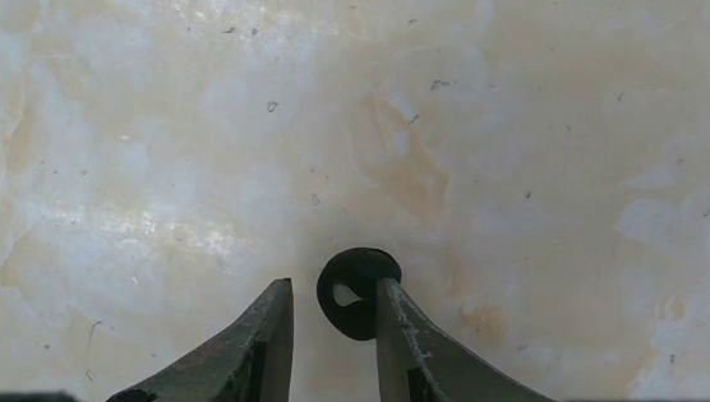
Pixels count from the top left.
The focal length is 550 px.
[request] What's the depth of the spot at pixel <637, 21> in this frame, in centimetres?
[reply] About 14.9cm
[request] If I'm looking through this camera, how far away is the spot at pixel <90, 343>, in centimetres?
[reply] About 16.9cm
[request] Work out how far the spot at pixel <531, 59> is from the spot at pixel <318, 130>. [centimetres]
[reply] About 6.1cm
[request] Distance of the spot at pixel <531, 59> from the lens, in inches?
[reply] About 6.0in
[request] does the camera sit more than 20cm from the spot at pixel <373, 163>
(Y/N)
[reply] N
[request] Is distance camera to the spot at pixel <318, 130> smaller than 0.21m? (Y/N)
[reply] Y
